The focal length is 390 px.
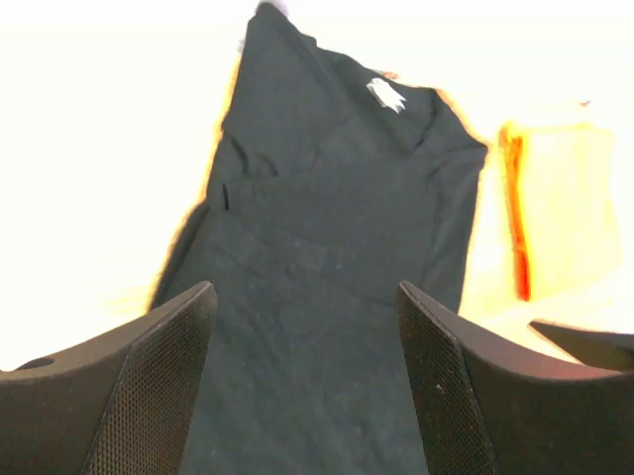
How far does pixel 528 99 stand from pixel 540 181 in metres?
0.113

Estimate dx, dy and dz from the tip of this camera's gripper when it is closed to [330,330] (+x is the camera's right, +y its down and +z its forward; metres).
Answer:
(0.015, 0.058, 0.180)

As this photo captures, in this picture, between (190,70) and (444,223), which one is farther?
(444,223)

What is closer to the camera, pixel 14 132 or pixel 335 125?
pixel 14 132

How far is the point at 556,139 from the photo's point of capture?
0.477 metres

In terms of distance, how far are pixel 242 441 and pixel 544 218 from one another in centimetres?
41.6

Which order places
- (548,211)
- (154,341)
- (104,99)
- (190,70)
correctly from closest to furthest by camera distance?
(154,341)
(104,99)
(190,70)
(548,211)

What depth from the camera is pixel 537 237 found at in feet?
1.504

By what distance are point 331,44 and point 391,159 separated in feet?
0.381

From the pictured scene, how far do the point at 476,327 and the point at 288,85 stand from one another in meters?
0.273

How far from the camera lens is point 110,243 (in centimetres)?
24.9

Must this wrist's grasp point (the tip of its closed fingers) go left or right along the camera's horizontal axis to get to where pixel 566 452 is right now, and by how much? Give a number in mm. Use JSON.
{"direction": "right", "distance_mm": 40}

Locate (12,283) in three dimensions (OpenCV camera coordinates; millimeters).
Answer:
(-179, 23, 222)

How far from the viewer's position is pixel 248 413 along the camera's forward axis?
292 millimetres

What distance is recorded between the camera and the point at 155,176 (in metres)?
0.263

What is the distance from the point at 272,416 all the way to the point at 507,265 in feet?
1.053

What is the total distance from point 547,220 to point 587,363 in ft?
0.793

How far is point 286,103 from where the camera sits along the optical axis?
1.033 ft

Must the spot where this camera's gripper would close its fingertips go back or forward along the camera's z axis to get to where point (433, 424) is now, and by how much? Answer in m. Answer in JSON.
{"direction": "back", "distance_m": 0.046}

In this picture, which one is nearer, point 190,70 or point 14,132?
point 14,132

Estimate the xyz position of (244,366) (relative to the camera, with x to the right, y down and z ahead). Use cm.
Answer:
(-5.7, 9.3, 29.2)

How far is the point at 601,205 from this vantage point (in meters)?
0.538

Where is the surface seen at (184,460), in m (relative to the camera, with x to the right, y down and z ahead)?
(-0.094, 0.152, 0.267)

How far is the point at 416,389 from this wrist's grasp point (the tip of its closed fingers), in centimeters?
5.5

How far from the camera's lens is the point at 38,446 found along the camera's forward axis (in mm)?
60

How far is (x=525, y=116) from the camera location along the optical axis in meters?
0.484

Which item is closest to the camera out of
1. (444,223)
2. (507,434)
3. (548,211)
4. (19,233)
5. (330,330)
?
(507,434)
